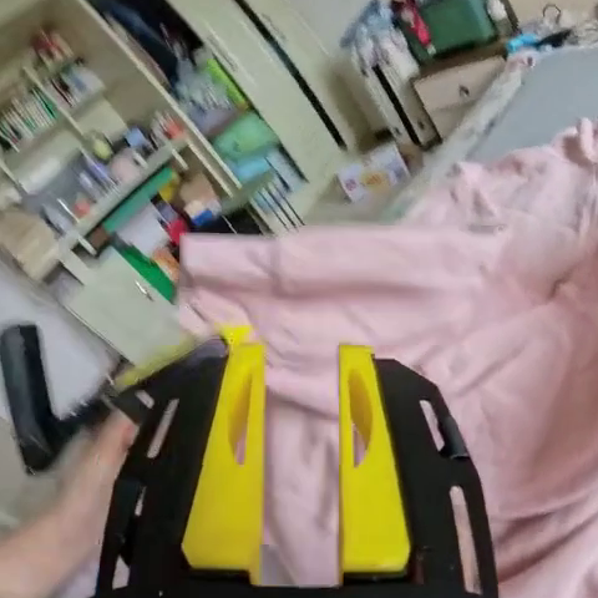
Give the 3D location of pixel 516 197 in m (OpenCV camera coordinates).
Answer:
(0.304, -0.153, 0.440)

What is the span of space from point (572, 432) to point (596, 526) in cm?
6.8

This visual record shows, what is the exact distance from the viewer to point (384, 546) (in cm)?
5.4

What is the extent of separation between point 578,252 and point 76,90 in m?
2.61

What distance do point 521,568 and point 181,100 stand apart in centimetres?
231.2

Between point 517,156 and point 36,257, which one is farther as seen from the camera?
point 36,257

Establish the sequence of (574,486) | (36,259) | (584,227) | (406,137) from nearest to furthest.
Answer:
(574,486) < (584,227) < (36,259) < (406,137)

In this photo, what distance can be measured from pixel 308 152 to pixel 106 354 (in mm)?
1880

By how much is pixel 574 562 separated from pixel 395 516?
0.20 metres

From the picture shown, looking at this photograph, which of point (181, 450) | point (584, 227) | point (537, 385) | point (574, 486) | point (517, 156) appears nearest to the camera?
point (181, 450)

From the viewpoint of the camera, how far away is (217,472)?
2.74 inches

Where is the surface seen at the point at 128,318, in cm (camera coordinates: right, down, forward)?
(-93.0, 8.4, 180.3)

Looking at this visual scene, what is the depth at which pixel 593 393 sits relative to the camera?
196mm

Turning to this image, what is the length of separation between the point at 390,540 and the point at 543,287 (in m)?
0.33

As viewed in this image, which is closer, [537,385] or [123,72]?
[537,385]

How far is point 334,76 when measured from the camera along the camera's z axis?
2.28 m

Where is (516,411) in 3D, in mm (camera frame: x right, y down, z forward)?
(165, 80, 226)

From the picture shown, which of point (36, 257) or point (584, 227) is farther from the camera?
point (36, 257)

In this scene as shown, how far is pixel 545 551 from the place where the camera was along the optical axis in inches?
5.95

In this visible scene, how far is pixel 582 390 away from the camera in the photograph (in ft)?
0.67

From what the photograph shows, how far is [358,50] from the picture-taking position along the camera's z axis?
5.506 feet

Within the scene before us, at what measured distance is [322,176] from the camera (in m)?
2.38

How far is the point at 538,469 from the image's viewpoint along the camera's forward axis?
19.1 cm
